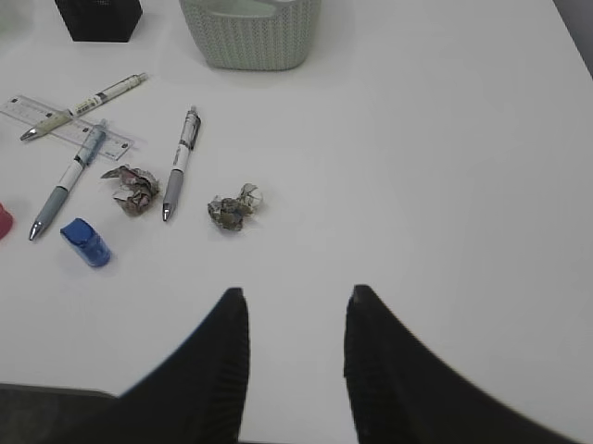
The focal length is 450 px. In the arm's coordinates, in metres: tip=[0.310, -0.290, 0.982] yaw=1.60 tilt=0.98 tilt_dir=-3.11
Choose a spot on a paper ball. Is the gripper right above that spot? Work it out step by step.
Paper ball: at (236, 208)
Where the gripper would land: (293, 414)
Error right in the image ≈ -0.046 m
Error up in the image ≈ 0.162 m
Image right, in the arm's axes = (cos(yaw), sin(yaw)) = (cos(1.60), sin(1.60)) = (-0.029, 1.000)
Image up, in the arm's axes = (-sin(yaw), cos(yaw)) = (-1.000, -0.029)
Move = error right × image right + error up × image up = -0.046 × (-0.029, 1.000) + 0.162 × (-1.000, -0.029) = (-0.161, -0.051) m
Goal = tip + move = (0.310, -0.290) + (-0.161, -0.051) = (0.149, -0.341) m
Distance to move = √((-0.161)² + (-0.051)²) = 0.169 m
Lined up (within 0.02 m)? 0.169 ≥ 0.02, so no
